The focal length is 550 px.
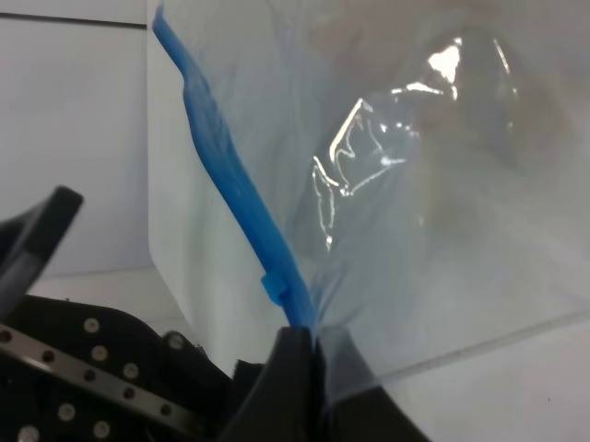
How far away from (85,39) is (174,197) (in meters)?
0.244

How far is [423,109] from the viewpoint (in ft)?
0.961

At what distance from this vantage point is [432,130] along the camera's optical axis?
0.290 m

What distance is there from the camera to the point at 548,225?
244 mm

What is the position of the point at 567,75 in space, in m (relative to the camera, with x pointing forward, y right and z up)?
(0.224, 0.109, 0.059)

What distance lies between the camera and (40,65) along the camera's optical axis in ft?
2.358

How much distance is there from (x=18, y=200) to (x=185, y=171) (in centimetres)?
32.0

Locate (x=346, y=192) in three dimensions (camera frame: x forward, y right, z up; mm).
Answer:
(340, 33, 19)

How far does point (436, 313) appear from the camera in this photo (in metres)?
0.291

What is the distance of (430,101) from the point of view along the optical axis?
290 mm

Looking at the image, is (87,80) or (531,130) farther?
(87,80)

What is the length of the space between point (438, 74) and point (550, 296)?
12.2cm

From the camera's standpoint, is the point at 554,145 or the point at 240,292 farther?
the point at 240,292

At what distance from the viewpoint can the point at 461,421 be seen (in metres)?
0.278

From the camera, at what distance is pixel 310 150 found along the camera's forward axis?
0.368 metres

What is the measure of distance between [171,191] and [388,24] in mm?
441

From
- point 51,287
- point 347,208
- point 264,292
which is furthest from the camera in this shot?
point 51,287
